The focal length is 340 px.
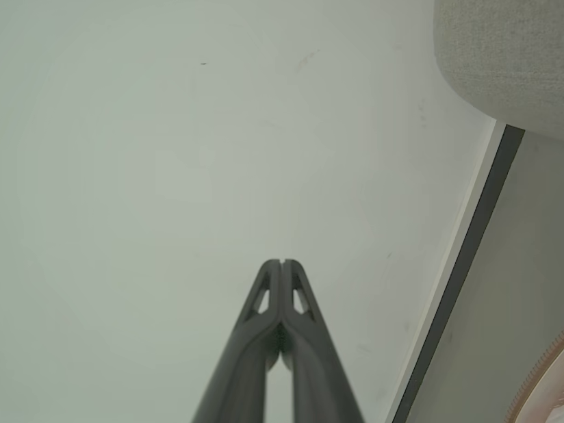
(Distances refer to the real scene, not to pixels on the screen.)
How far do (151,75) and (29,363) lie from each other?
30.42 inches

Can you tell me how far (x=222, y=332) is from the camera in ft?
2.588

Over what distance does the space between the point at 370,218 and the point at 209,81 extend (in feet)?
1.305

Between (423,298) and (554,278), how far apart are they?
0.292 meters

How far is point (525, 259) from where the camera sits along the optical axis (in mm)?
603

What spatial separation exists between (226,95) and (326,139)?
0.192m

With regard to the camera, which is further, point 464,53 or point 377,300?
point 377,300

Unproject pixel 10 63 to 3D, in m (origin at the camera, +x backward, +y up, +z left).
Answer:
(-0.551, 0.240, 0.438)

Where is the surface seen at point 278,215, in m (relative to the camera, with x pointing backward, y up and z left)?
(-0.681, -0.009, 0.007)

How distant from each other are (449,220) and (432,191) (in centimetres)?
8.2

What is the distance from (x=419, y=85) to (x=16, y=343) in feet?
3.459

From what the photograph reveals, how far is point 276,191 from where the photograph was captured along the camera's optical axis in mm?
662

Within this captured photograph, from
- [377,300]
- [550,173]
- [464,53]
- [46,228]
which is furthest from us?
[377,300]

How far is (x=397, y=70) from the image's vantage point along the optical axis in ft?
1.938

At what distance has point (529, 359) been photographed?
56.0cm

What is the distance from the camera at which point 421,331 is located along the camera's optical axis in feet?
2.672

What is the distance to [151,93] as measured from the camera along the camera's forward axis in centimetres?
58.4

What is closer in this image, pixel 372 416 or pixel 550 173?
pixel 550 173

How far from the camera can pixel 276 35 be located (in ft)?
1.845

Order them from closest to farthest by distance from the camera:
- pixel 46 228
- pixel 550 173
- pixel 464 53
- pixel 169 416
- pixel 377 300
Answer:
1. pixel 464 53
2. pixel 550 173
3. pixel 46 228
4. pixel 377 300
5. pixel 169 416

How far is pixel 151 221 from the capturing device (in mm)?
672

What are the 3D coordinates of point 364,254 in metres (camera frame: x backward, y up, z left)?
(-0.729, -0.095, -0.181)

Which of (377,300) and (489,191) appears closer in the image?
(489,191)
